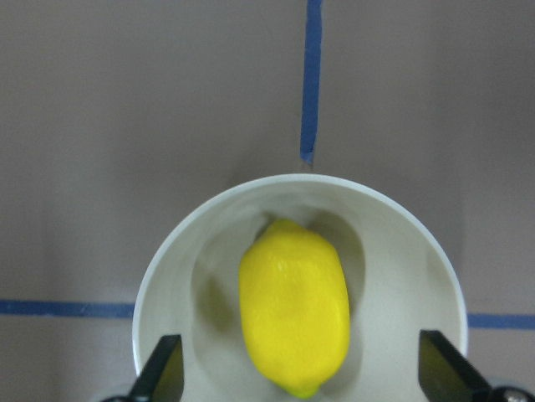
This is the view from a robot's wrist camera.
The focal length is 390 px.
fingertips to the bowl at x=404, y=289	3.0 in.
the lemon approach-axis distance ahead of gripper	1.0 in.
